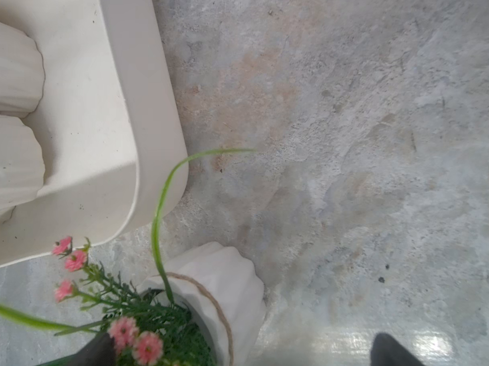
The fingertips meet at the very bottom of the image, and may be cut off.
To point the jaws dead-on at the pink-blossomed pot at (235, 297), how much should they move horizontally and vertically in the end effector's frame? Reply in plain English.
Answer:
It's 0.8 centimeters left and 3.6 centimeters down.
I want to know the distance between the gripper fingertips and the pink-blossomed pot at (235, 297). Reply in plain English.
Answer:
My estimate: 6.8 centimeters.
